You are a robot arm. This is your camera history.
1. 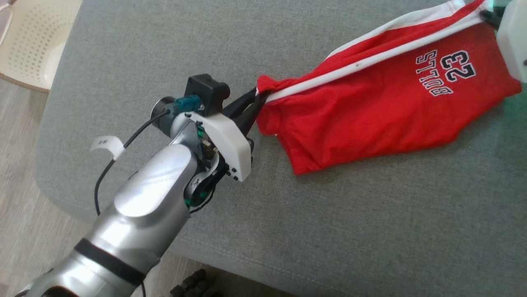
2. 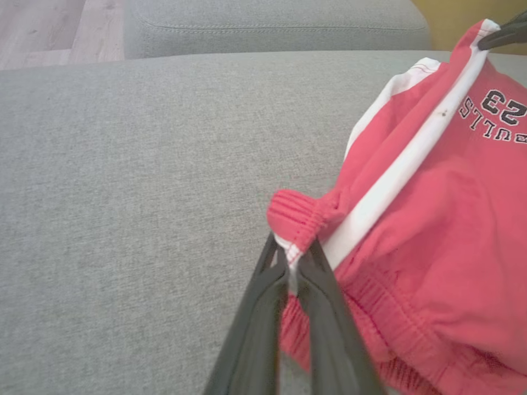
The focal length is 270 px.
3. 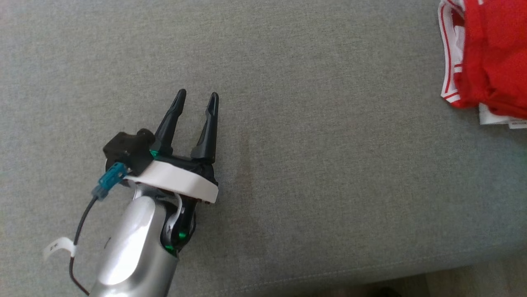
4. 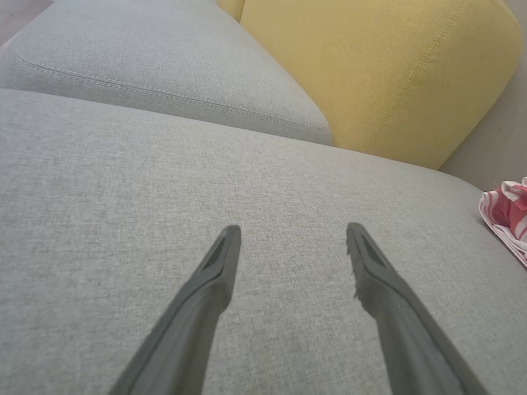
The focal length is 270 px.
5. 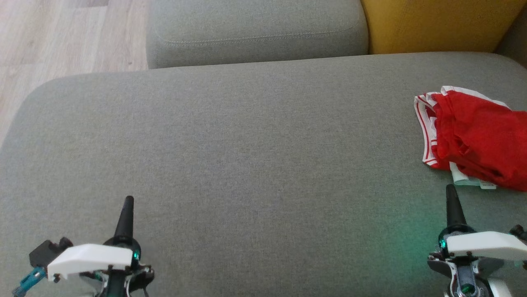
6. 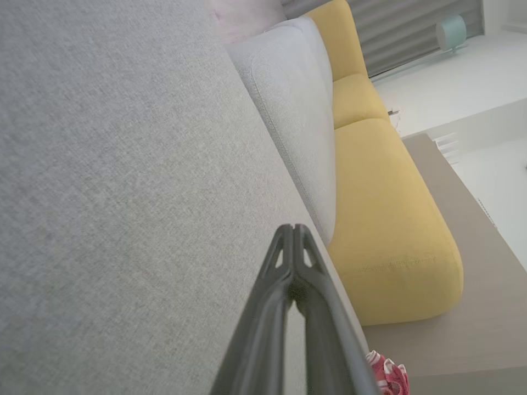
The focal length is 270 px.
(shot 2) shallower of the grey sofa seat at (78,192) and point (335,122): The grey sofa seat at (78,192)
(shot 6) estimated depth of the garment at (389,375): 46 centimeters
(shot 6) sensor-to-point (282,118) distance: 60 centimeters
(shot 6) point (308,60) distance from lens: 113 centimeters
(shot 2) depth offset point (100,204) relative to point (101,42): -83 centimeters
